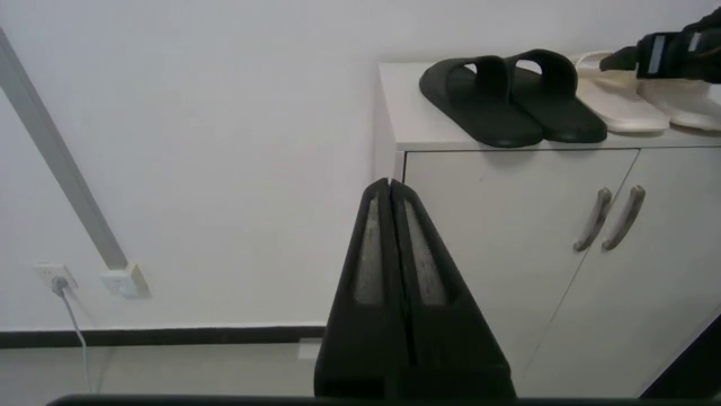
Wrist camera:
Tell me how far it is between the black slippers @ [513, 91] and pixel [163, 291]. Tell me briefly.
~36.1 inches
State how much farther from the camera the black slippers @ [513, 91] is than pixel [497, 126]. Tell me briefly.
2.8 inches behind.
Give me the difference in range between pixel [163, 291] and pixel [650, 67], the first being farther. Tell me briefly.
I'd say 21.3 inches.
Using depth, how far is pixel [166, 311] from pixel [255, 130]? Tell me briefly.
Estimated: 24.2 inches.
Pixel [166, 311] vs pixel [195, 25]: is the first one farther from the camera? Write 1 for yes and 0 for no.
1
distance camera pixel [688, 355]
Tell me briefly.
Close to 25.8 inches.
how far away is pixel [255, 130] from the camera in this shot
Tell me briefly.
It's about 27.1 inches away.
